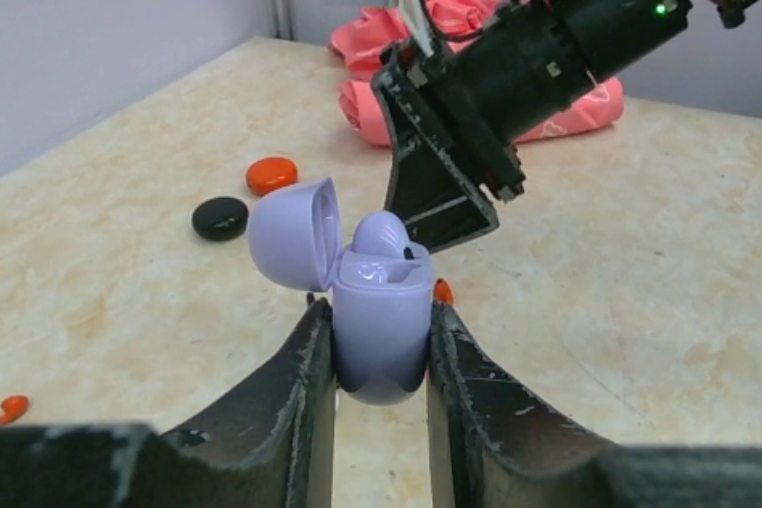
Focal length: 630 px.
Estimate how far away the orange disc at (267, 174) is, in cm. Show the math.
Physical span: about 4.7 cm
Edge pixels: (248, 182), (294, 164)
Span in the image = sqrt((294 - 248)^2 + (182 - 164)^2) = 49 px
Depth = focal length * physical span / span in the image = 630 * 4.7 / 49 = 60.4 cm
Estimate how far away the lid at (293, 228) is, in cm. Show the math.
Physical span: about 2.1 cm
Edge pixels: (289, 186), (300, 290)
Span in the image = sqrt((300 - 289)^2 + (290 - 186)^2) = 105 px
Depth = focal length * physical span / span in the image = 630 * 2.1 / 105 = 12.6 cm
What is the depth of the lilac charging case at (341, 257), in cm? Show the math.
Physical span: about 4.6 cm
Edge pixels: (291, 187), (423, 373)
Span in the image = sqrt((423 - 291)^2 + (373 - 187)^2) = 228 px
Depth = focal length * physical span / span in the image = 630 * 4.6 / 228 = 12.7 cm
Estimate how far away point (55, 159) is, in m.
0.668
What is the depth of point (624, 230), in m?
0.529
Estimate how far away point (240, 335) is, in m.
0.452
